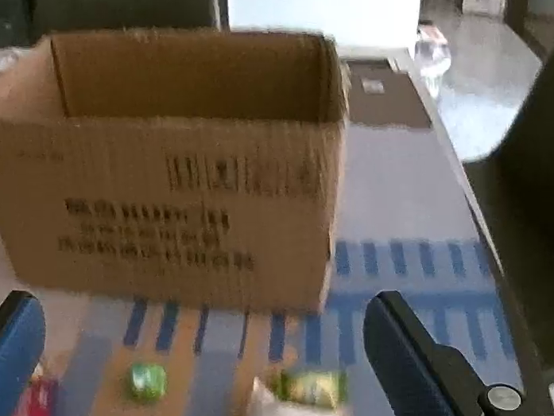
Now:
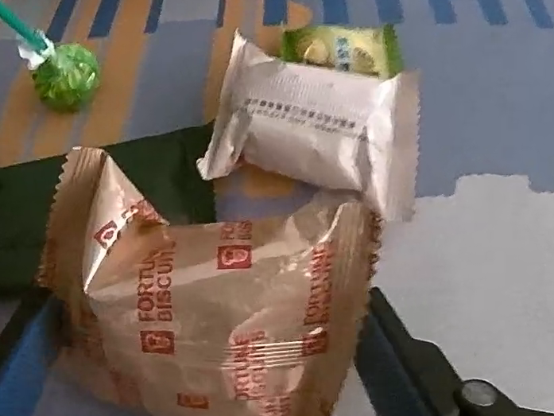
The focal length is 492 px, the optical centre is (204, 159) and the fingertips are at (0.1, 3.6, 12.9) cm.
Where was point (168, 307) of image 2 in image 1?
out of view
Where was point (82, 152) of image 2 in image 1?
out of view
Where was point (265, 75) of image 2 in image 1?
[270, 410]
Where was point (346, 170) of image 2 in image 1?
out of view
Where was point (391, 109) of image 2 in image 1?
out of view
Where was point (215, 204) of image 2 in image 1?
out of view
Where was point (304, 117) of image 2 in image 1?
out of view
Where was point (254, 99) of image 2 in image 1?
out of view
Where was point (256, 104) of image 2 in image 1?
out of view
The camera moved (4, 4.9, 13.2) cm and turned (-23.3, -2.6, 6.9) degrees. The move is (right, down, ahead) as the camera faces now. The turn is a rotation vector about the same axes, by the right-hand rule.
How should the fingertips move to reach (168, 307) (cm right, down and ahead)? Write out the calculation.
Same point in image 1: out of view, so can't triangulate
Depth by eye ≈ 9.5 cm
Right of the camera = (x − centre x) × depth ÷ focal length = (168 − 204) × 9.5 ÷ 492 = -0.7 cm
Down from the camera = (y − centre y) × depth ÷ focal length = (307 − 159) × 9.5 ÷ 492 = 2.9 cm
From the fingertips = (right, down, depth) − fingertips = (-0.7, 2.9, 9.5) − (0.1, 3.6, 12.9) = (-0.8, -0.7, -3.4) cm
If I closed now, would that point be between the fingertips? maybe
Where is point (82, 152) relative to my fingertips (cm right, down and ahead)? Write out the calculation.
Same point in image 1: out of view, so can't triangulate
Depth by eye ≈ 11.0 cm
Right of the camera = (x − centre x) × depth ÷ focal length = (82 − 204) × 11.0 ÷ 492 = -2.7 cm
Down from the camera = (y − centre y) × depth ÷ focal length = (152 − 159) × 11.0 ÷ 492 = -0.2 cm
From the fingertips = (right, down, depth) − fingertips = (-2.7, -0.2, 11.0) − (0.1, 3.6, 12.9) = (-2.8, -3.8, -1.9) cm
If I closed now, would that point be between the fingertips? no
